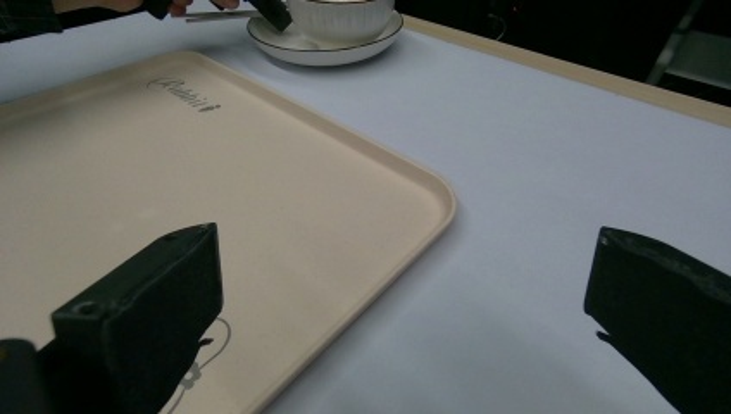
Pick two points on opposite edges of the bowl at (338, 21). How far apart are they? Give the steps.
Physical span ≈ 10.0 cm
Edges: (293, 23), (387, 23)
Span in the image = 387 − 293 = 94 px
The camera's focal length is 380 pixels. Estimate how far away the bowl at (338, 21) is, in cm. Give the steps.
Depth = focal length × physical span ÷ span in the image = 380 × 10.0 ÷ 94 = 40.4 cm
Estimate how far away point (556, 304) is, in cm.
20.2
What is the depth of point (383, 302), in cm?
20.6
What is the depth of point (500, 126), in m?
0.32
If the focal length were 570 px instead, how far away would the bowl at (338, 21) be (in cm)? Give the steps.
Depth = focal length × physical span ÷ span in the image = 570 × 10.0 ÷ 94 = 60.6 cm
